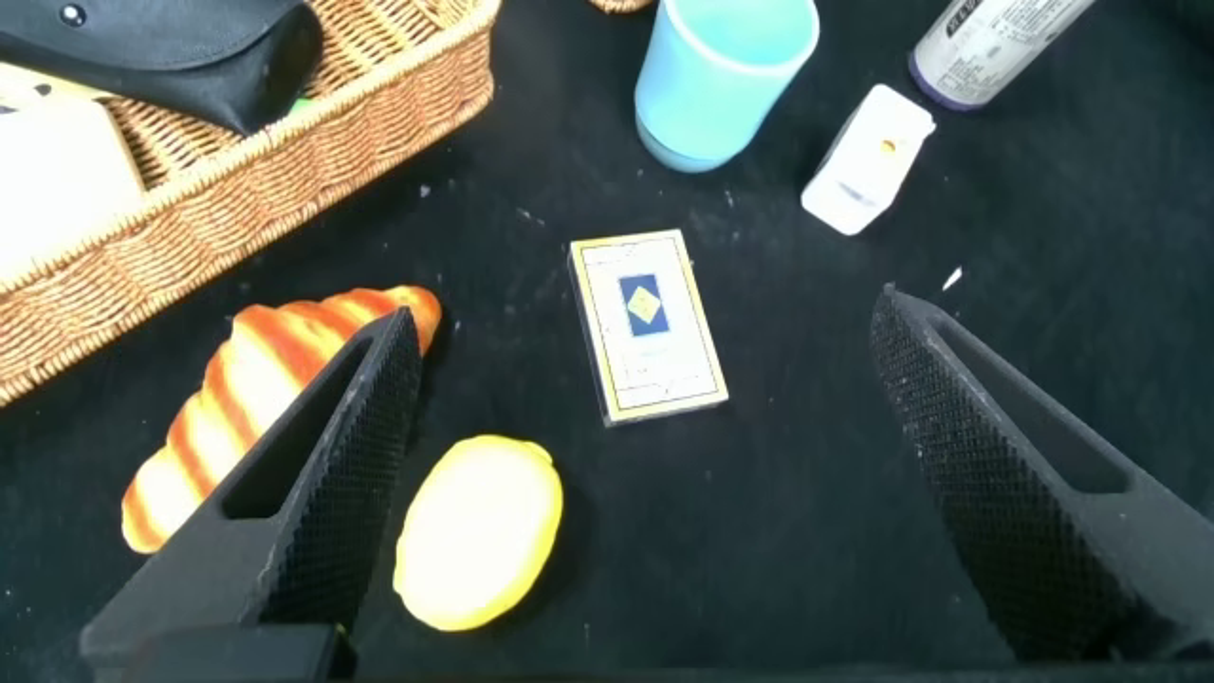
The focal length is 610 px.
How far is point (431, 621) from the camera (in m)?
0.23
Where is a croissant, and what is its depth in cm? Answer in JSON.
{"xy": [268, 361], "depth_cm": 24.3}
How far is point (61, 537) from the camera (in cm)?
25.2
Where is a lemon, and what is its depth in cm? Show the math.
Position in the image: (475, 547)
Opposite edges: (432, 624), (523, 442)
Apparent size = √((523 − 432)² + (624 − 442)²) = 203 px
Actual size ≈ 7.5 cm
Depth = focal length × actual size ÷ apparent size = 610 × 7.5 ÷ 203 = 22.5 cm
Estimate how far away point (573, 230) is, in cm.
34.5
